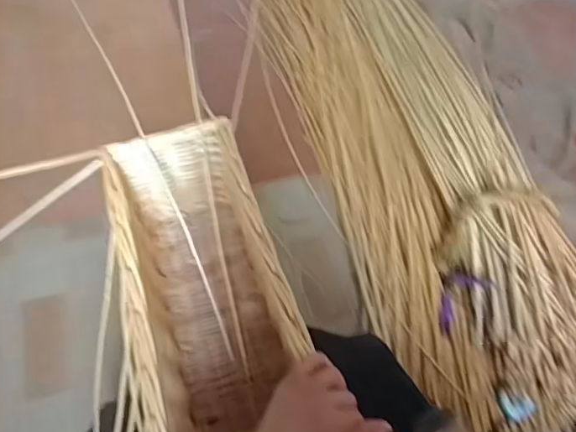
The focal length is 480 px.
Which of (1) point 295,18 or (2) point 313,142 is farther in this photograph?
(1) point 295,18

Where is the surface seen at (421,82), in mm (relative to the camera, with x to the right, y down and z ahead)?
(376, -377, 1368)

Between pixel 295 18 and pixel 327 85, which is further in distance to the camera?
pixel 295 18

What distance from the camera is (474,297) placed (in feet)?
3.409

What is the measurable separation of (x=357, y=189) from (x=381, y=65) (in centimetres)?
45.9

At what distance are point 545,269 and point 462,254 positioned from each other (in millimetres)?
176

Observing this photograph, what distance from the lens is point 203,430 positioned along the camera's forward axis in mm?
624

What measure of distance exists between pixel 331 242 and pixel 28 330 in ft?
2.256

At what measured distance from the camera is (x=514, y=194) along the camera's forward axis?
1.042 metres

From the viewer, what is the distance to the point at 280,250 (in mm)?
1177

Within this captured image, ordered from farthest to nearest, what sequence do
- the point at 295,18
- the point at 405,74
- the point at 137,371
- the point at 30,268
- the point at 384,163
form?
the point at 295,18, the point at 405,74, the point at 384,163, the point at 30,268, the point at 137,371

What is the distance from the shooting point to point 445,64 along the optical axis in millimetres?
1396

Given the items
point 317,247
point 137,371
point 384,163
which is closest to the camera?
point 137,371

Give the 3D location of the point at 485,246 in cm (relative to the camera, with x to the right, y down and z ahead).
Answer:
(41.1, 6.3, 102.2)

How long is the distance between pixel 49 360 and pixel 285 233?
22.91 inches

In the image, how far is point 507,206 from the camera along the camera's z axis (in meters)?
1.025

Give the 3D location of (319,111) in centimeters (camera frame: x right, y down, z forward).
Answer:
(9.1, -30.8, 140.9)

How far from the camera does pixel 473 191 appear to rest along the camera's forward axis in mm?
1086

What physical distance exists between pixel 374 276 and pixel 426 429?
0.683 meters

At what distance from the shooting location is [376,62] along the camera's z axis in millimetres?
1479

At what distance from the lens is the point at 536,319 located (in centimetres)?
89.0

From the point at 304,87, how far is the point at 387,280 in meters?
0.686

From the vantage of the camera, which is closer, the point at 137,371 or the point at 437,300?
the point at 137,371
